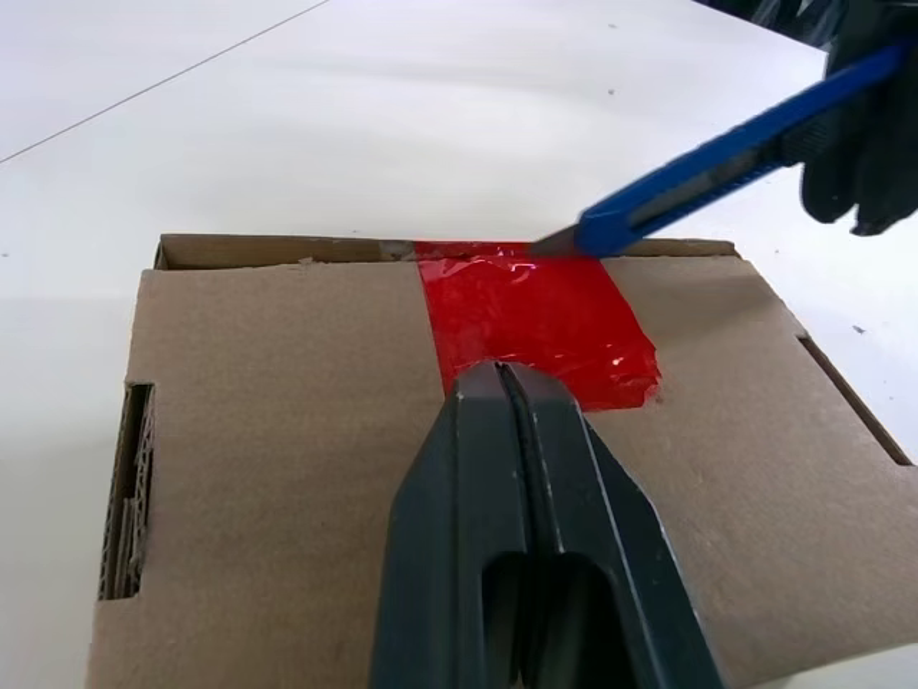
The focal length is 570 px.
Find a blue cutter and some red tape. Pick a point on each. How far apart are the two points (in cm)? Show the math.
Blue cutter: at (719, 165), depth ≈ 14.0 cm
Red tape: at (540, 316), depth ≈ 12.6 cm
Gap in the image plane ≈ 6.0 cm
Depth gap = 14.0 - 12.6 = 1.4 cm
Total distance = √(gap in the image plane² + depth gap²) = √(6.0² + 1.4²) = 6.2 cm
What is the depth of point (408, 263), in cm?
12.8
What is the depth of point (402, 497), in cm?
6.5
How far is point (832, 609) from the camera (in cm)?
9.4
